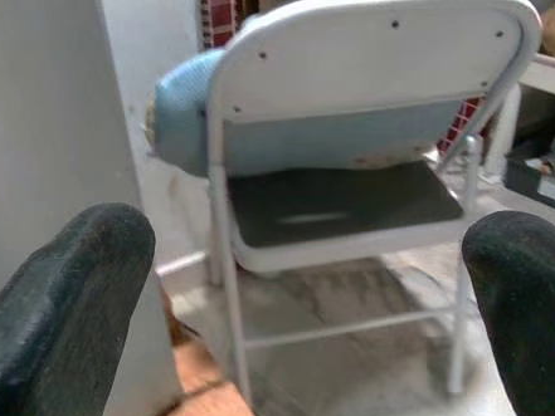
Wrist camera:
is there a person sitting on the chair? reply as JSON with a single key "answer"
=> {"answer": "no"}
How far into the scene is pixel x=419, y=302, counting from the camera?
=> 1114 mm
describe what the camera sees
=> A white metal folding chair with a dark seat stands on a pale floor, with a light blue object behind it and two dark gripper fingers at the sides of the view.
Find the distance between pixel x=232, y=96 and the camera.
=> 617 mm
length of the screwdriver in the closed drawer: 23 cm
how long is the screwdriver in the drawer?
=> 23 cm
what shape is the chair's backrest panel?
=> wide rectangle with rounded corners
